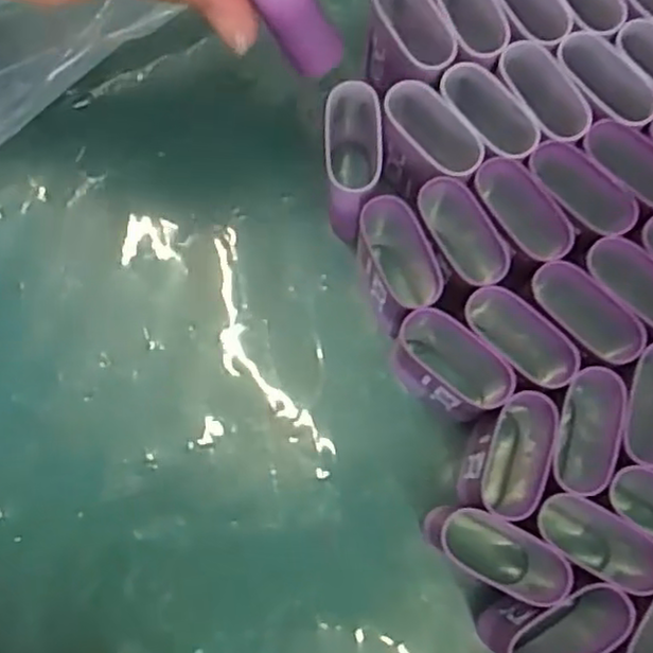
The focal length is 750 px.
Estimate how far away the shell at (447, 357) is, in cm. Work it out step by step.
Edges: (400, 327), (500, 407)
Actual size: about 3.9 cm
Size in the image = sqrt((500 - 400)^2 + (407 - 327)^2) = 128 px
Distance = focal length * actual size / size in the image = 750 * 3.9 / 128 = 22.9 cm
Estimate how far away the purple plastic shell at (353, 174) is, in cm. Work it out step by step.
Edges: (353, 80), (353, 246)
Actual size: about 5.2 cm
Size in the image = 246 - 80 = 166 px
Distance = focal length * actual size / size in the image = 750 * 5.2 / 166 = 23.5 cm
